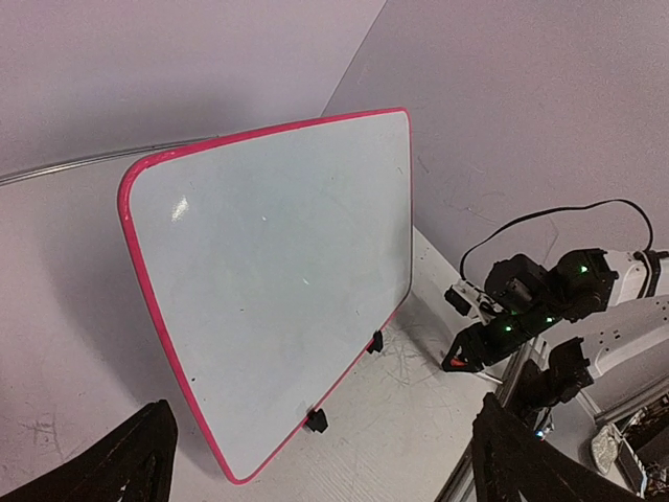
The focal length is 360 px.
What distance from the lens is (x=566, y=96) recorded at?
1.740ft

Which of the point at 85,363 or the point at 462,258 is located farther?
the point at 462,258

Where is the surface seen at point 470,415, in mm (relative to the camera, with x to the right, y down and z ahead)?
(232, 273, 492)

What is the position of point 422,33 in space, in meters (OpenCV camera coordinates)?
(0.215, -0.466, 0.674)

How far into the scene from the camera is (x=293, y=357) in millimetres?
321

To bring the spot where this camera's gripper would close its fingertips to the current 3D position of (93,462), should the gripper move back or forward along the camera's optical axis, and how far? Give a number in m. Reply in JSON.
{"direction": "back", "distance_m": 0.037}

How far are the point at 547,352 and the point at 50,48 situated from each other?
1.069 m

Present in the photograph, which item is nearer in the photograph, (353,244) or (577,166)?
(353,244)

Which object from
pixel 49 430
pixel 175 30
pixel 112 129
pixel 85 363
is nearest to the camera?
pixel 49 430

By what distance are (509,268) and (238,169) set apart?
349mm

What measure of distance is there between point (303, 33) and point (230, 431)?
0.696 m

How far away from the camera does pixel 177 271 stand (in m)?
0.202

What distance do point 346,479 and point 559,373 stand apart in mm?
381

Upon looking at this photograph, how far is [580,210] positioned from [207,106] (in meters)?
0.760

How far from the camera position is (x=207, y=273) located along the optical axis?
0.730ft

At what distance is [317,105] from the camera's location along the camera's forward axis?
86.4 cm

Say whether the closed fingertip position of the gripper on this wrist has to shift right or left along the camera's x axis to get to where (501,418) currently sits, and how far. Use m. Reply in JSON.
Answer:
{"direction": "right", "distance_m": 0.046}

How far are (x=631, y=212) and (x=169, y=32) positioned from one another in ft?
2.867

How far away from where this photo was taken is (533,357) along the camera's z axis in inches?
25.30

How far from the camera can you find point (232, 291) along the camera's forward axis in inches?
9.62

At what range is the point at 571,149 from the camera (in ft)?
1.823

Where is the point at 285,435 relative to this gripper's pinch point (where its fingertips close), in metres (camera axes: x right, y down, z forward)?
(-0.041, 0.145, 0.237)

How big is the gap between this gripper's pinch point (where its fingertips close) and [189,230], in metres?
0.152

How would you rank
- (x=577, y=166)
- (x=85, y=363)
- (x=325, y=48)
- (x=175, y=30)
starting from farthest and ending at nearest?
(x=325, y=48) > (x=577, y=166) > (x=175, y=30) > (x=85, y=363)

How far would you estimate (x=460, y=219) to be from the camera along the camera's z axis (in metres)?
0.752

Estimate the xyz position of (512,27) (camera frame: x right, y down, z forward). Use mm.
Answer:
(372, -431, 549)

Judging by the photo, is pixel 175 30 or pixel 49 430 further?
pixel 175 30
